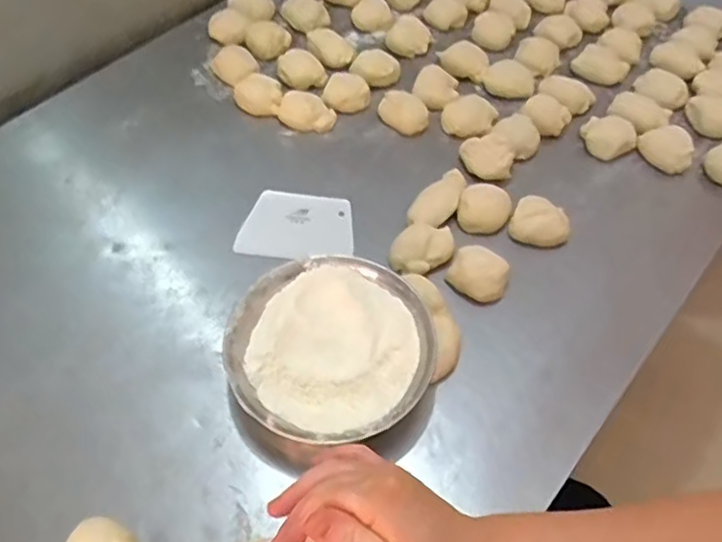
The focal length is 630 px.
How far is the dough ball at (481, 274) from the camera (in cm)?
65.7
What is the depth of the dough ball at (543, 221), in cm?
70.1
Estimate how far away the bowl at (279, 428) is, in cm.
60.5
